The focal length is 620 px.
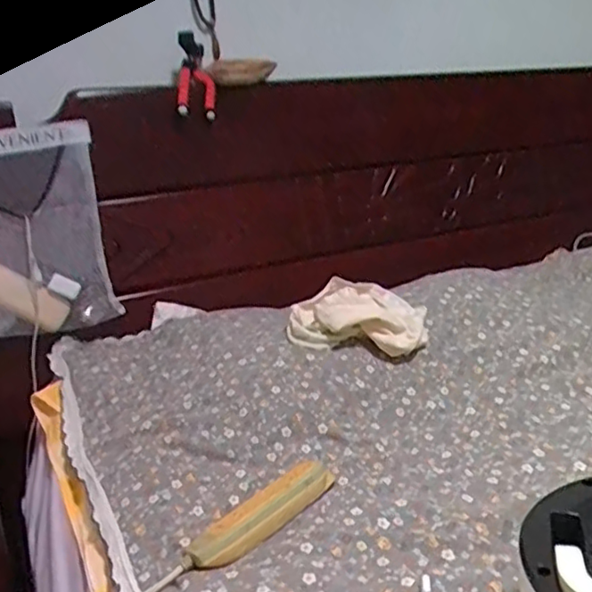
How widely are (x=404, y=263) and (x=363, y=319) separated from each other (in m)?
0.58

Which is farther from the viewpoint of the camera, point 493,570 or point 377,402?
point 377,402

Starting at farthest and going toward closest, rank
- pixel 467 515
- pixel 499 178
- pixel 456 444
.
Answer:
pixel 499 178 → pixel 456 444 → pixel 467 515

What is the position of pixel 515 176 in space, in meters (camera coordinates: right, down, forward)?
(0.556, -0.301, 1.567)

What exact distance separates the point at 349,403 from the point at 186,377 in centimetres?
25.2

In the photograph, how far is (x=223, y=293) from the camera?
127.5 cm

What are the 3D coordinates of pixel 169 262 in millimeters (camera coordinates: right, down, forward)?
(-237, -63, 1165)

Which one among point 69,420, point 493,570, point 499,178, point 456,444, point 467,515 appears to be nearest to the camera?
point 493,570

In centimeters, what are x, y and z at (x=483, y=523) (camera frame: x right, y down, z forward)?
(18.1, 21.9, 59.6)

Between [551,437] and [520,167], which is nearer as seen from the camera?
[551,437]

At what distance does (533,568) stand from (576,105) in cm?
167.9

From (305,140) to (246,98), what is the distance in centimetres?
18.5

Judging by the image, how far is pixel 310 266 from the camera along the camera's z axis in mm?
1356

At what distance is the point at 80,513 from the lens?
77.6 cm

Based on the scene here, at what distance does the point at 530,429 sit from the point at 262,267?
0.66m

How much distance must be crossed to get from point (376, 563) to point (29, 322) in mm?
723

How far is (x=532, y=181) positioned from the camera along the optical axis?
5.258ft

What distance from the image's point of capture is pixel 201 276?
122.1cm

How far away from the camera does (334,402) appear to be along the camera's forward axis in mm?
833

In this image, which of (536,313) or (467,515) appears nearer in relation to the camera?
(467,515)

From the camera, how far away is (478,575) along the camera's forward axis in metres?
0.55

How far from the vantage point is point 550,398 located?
2.764ft

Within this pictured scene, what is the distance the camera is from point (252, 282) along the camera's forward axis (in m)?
1.29
